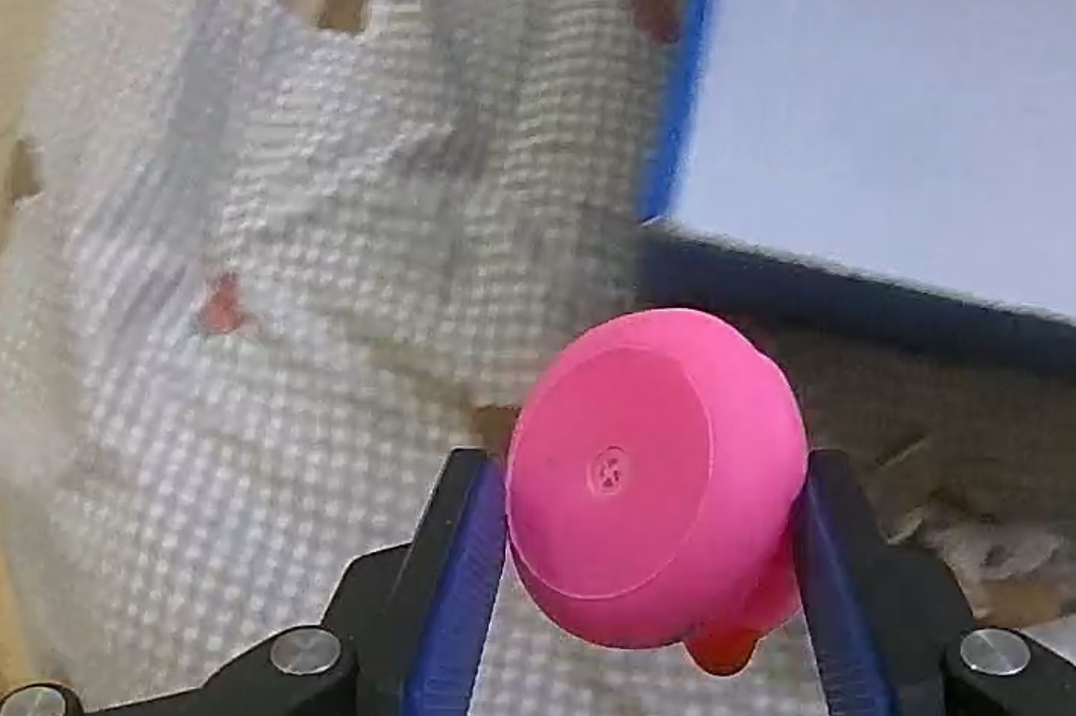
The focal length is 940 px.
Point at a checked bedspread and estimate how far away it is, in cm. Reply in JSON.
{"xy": [295, 138], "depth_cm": 31.3}
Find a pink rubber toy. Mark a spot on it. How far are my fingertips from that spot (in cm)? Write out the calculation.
Where the fingertips would meet: at (645, 471), depth: about 13.1 cm
Pink rubber toy: at (651, 502), depth: about 11.0 cm
Ahead = object depth - fingertip depth = 11.0 - 13.1 = -2.1 cm
Right of the fingertips: about 0.1 cm
Down from the fingertips: about -0.1 cm
Total distance = sqrt(ahead^2 + right^2 + down^2) = sqrt((-2.1)^2 + 0.1^2 + (-0.1)^2) = 2.1 cm
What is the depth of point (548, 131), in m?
0.327
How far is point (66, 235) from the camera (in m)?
0.284
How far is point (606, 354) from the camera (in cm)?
12.4
